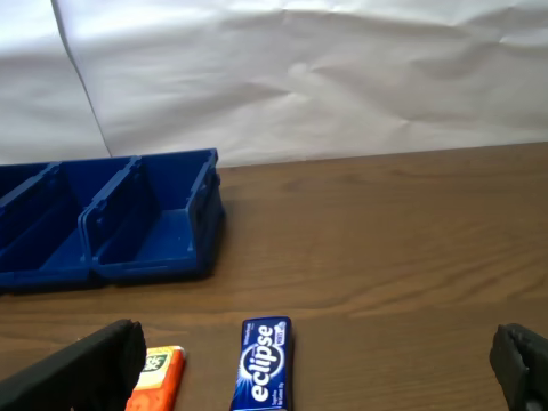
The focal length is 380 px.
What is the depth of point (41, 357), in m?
0.303
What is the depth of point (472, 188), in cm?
51.5
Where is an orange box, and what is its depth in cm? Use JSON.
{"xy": [155, 389], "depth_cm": 25.2}
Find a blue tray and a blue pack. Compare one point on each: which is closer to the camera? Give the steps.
Blue tray: pixel (112, 217), depth ≈ 37.8 cm
Blue pack: pixel (267, 344), depth ≈ 26.6 cm
Compare the depths: 26.6 < 37.8
Closer to the camera: blue pack
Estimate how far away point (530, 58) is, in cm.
56.6
